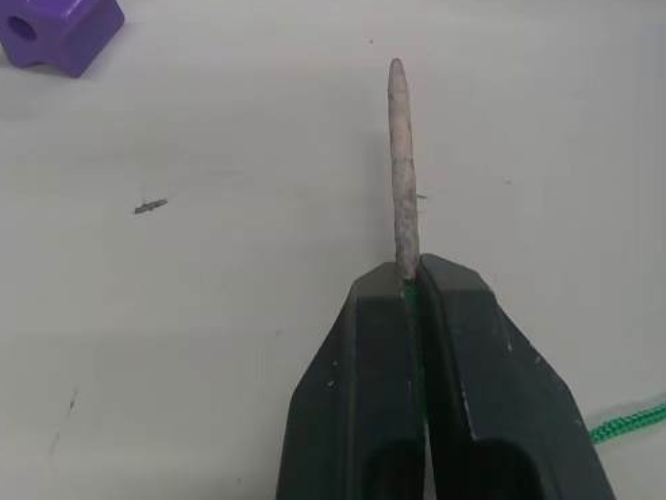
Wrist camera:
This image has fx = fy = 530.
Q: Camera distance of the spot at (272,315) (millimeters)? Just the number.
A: 104
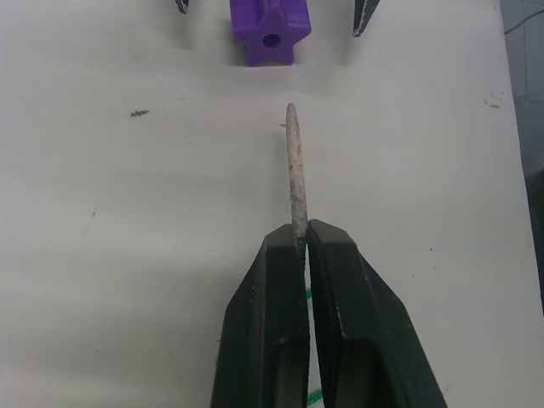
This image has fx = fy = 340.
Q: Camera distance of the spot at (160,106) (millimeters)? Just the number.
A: 137
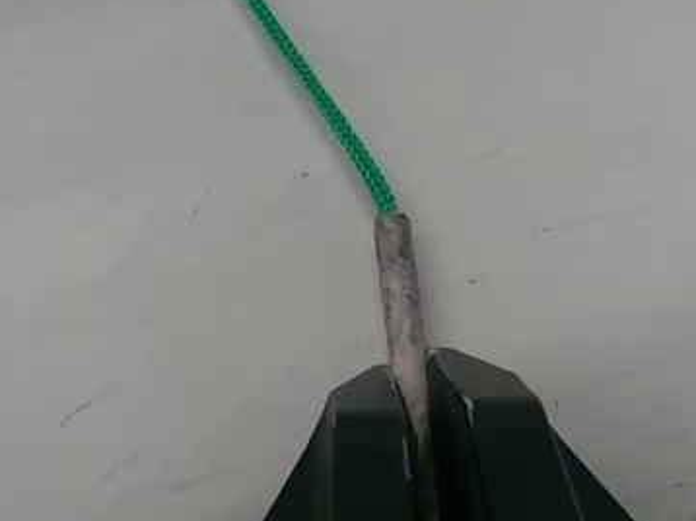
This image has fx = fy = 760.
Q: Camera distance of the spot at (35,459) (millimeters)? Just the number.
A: 100
